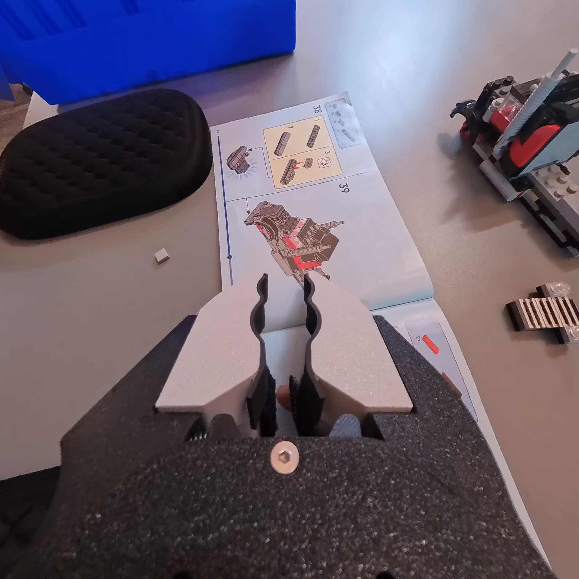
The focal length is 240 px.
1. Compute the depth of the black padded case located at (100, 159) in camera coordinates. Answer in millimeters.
194 mm
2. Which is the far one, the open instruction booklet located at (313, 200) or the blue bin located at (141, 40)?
the blue bin
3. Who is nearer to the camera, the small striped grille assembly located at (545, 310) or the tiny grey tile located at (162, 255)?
the small striped grille assembly
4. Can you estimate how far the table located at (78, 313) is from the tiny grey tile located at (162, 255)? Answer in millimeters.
69 mm
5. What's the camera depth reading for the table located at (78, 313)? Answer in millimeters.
169 mm
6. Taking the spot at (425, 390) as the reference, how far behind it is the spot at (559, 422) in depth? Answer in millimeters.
50 mm
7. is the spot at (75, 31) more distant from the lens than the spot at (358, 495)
yes
